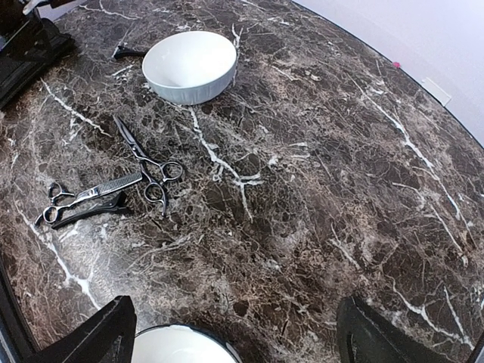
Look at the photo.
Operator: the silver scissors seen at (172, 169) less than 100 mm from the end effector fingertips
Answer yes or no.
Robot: no
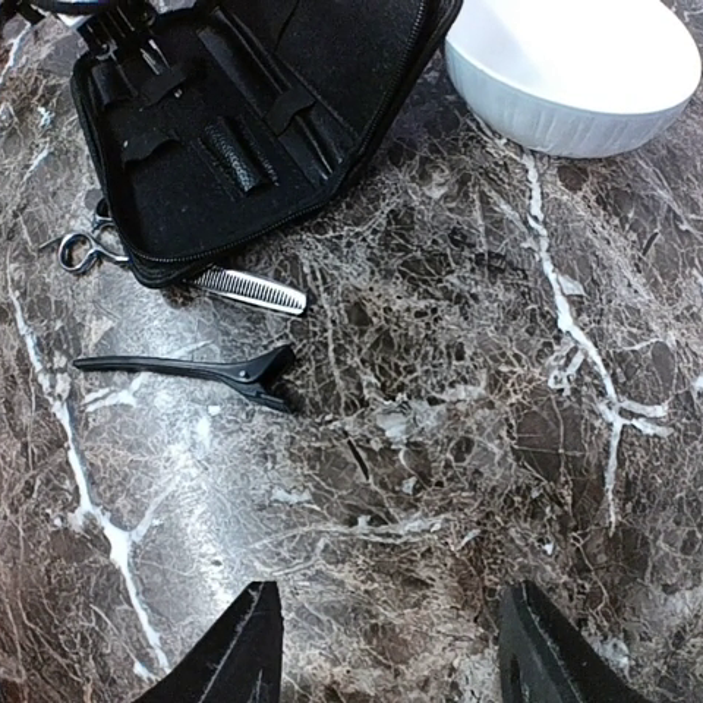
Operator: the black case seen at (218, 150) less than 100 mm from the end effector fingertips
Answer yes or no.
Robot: no
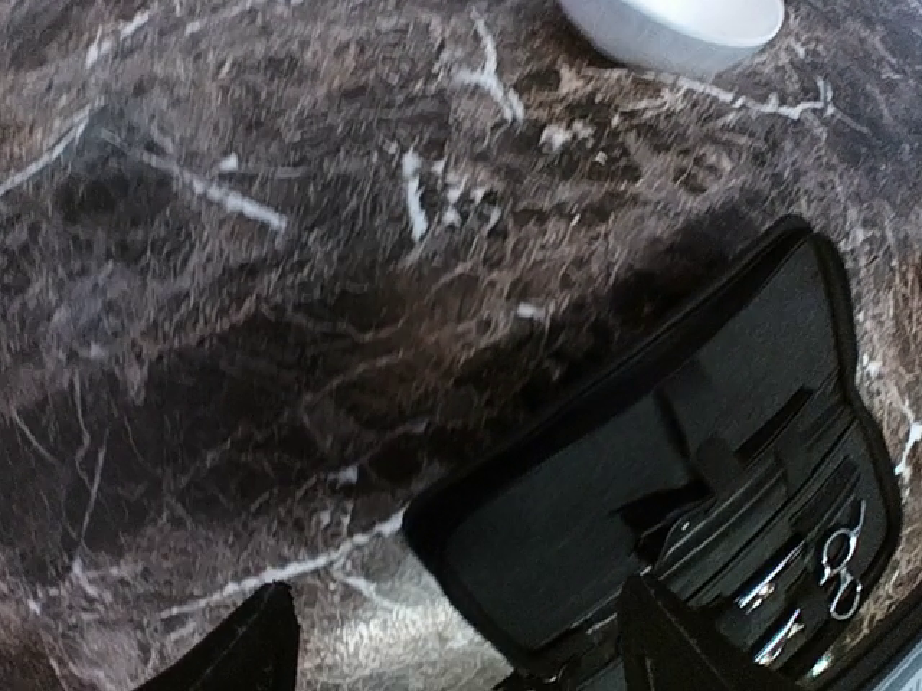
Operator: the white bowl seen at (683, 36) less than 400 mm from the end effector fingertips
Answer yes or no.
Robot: yes
